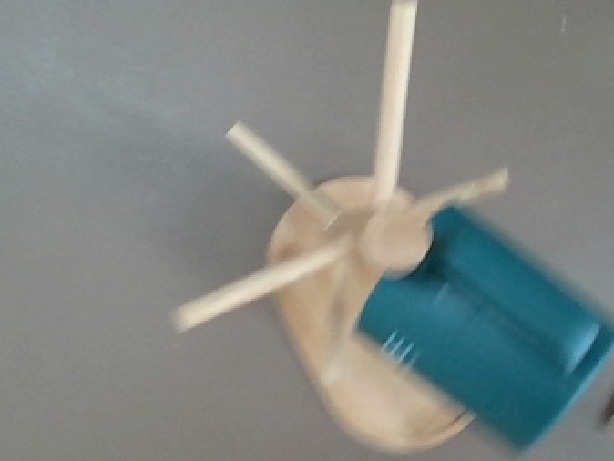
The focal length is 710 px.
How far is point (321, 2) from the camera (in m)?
0.511
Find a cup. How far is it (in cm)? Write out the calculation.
Pixel: (483, 350)
Endpoints: (441, 388), (538, 263)
Apparent span = √((538 - 441)² + (388 - 263)²) = 158 px
Physical span ≈ 7.0 cm
Distance from the camera = focal length × physical span / apparent span = 710 × 7.0 / 158 = 31.5 cm
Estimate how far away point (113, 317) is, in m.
0.531
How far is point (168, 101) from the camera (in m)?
0.512
